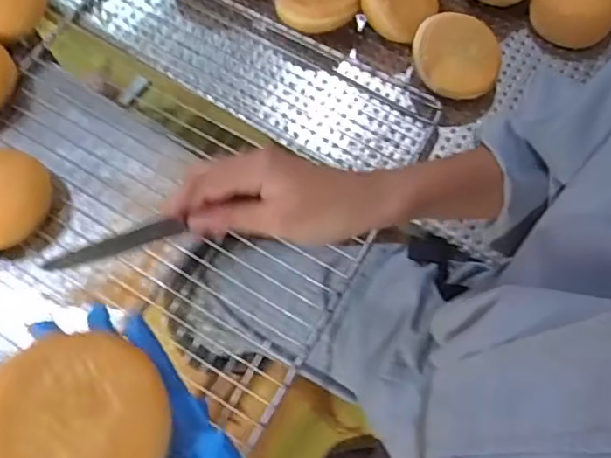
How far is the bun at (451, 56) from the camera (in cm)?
69.8
